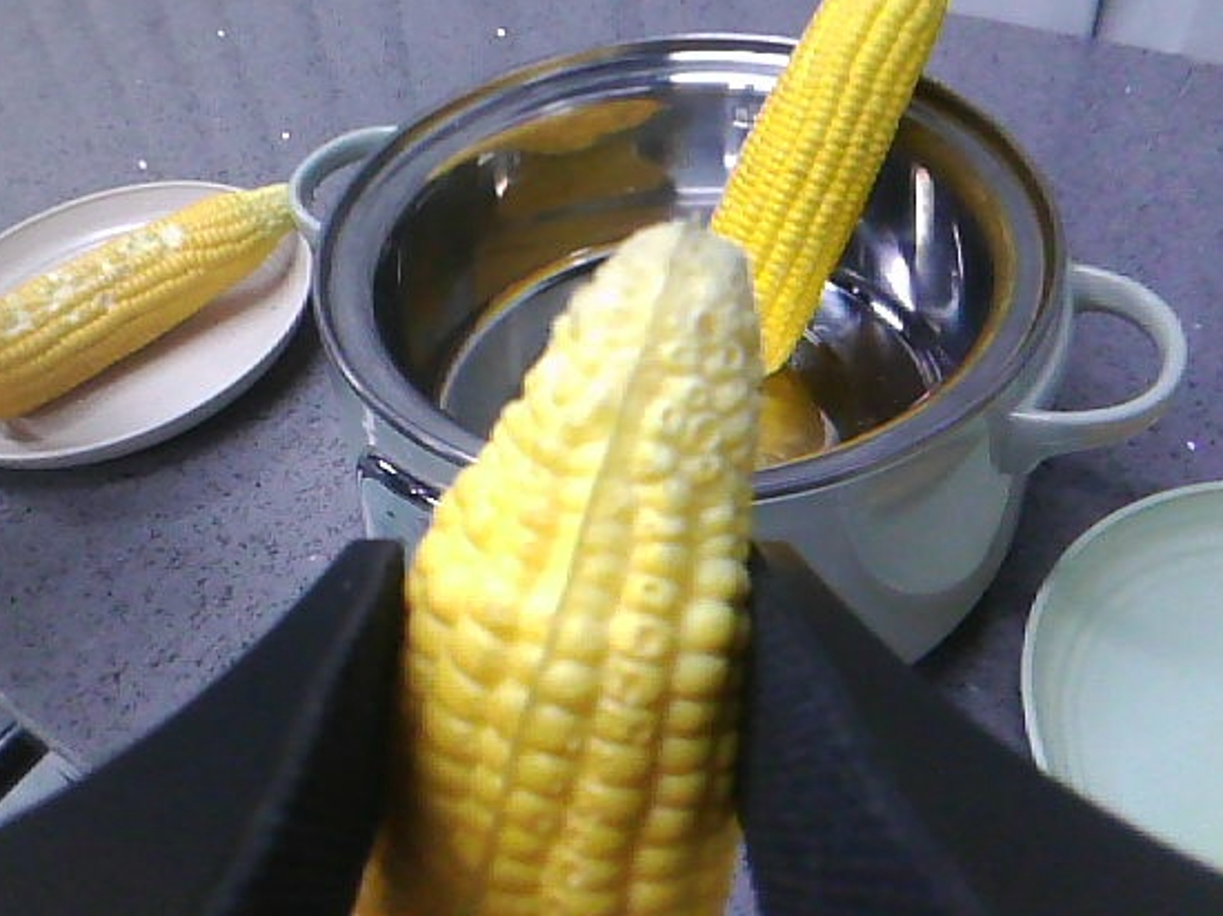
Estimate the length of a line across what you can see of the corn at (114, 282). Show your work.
True size ≈ 4.9 cm
Opposite edges: (96, 249), (148, 342)
Size in the image = √((148 − 96)² + (342 − 249)²) = 107 px
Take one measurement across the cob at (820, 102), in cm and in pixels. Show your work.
True size ≈ 4.3 cm
Opposite edges: (777, 83), (893, 135)
Size in the image = √((893 − 777)² + (135 − 83)²) = 127 px
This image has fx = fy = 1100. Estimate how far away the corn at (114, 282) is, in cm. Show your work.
Depth = focal length × true size / size in the image = 1100 × 4.9 / 107 = 50.4 cm
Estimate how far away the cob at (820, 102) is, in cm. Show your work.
Depth = focal length × true size / size in the image = 1100 × 4.3 / 127 = 37.2 cm
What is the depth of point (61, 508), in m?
0.479
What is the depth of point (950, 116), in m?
0.395
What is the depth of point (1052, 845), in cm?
6.7
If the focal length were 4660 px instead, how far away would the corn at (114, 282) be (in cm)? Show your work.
Depth = focal length × true size / size in the image = 4660 × 4.9 / 107 = 213.4 cm
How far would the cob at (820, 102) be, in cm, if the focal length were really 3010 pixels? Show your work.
Depth = focal length × true size / size in the image = 3010 × 4.3 / 127 = 101.9 cm
